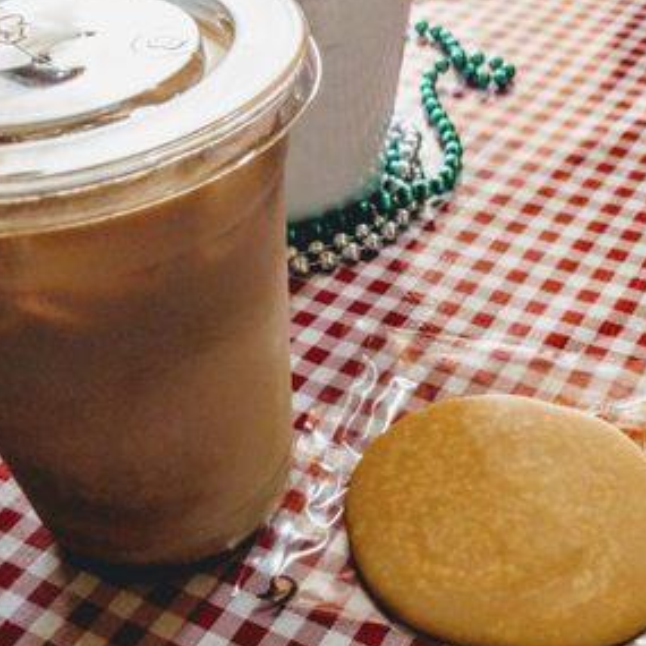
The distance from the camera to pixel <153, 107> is 25.0 centimeters.
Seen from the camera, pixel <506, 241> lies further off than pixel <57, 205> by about 19.7 centimeters.
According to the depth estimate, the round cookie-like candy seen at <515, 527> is 32.1 centimeters from the camera.
